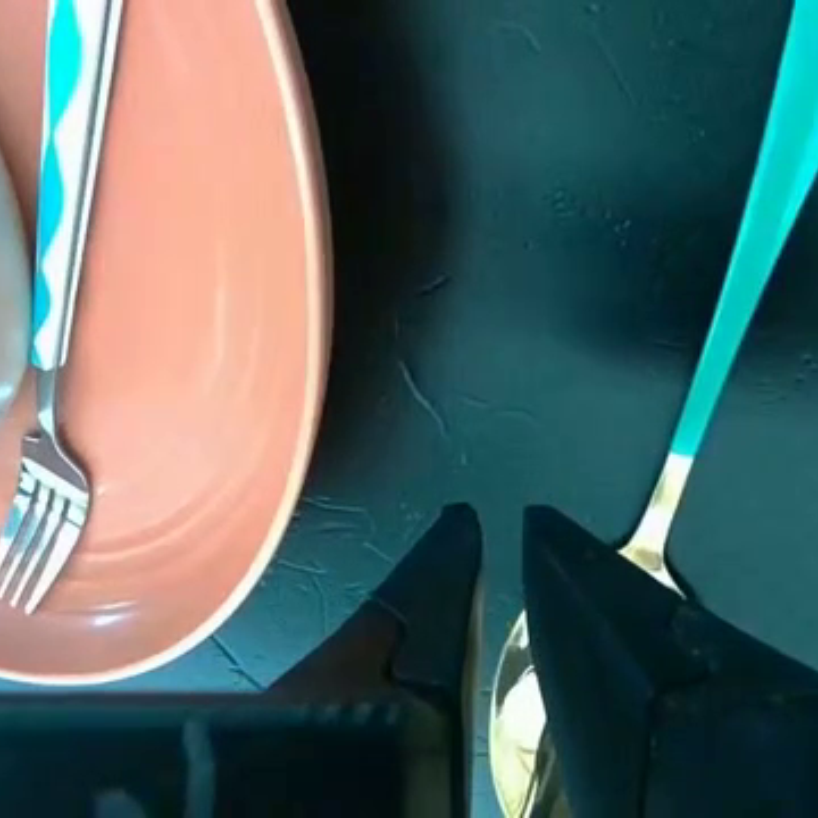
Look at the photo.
The in-plane displacement between the gripper axis and the fork located at (57, 273) amounts to 95 mm left and 30 mm up.
The in-plane displacement between the gripper axis and the green handle located at (750, 296) amounts to 42 mm right and 33 mm up.
Along where the gripper points, the separation between its tips and the fork located at (57, 273) is 67 mm.
The approach-axis offset between the TCP and the green handle located at (750, 296) is 24 mm.
